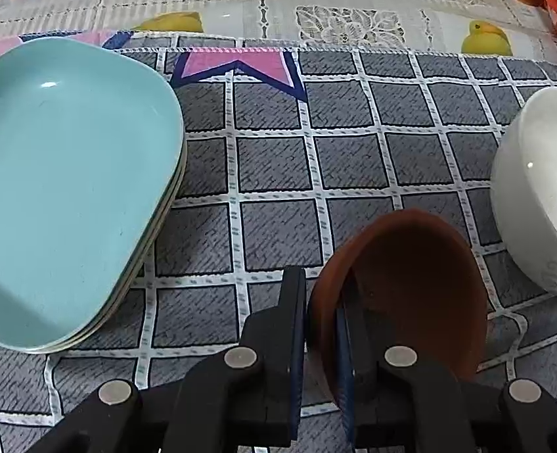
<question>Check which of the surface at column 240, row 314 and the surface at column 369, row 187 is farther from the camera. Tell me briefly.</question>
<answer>The surface at column 369, row 187 lies farther out.</answer>
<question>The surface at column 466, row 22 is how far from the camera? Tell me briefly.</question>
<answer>It's roughly 27.1 cm from the lens.</answer>
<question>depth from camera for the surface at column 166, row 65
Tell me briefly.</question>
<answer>That's 22.2 cm.</answer>
